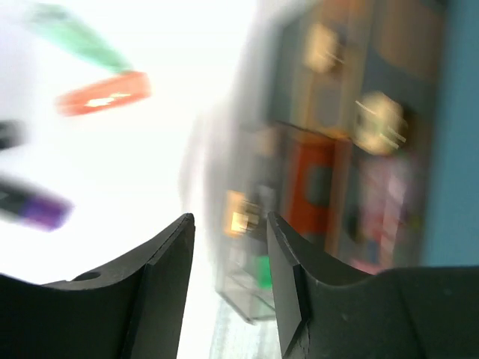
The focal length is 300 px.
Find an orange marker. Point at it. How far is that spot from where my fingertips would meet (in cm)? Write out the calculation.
Where the fingertips would meet: pixel (230, 220), depth ≈ 14.9 cm
Orange marker: pixel (129, 87), depth ≈ 30.3 cm
Ahead = object depth − fingertip depth = 30.3 − 14.9 = 15.4 cm
Right of the fingertips ≈ -11.0 cm
Down from the fingertips ≈ -11.6 cm
Distance = √(ahead² + right² + down²) = √(15.4² + (-11.0)² + (-11.6)²) = 22.2 cm
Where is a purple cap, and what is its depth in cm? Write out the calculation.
Pixel: (46, 212)
Opposite edges: (40, 225), (52, 198)
Apparent size = √((52 − 40)² + (225 − 198)²) = 30 px
Actual size ≈ 2.7 cm
Depth = focal length × actual size ÷ apparent size = 300 × 2.7 ÷ 30 = 27.0 cm
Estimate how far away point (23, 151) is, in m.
0.28
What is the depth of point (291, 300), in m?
0.07
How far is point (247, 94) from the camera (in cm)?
37.8
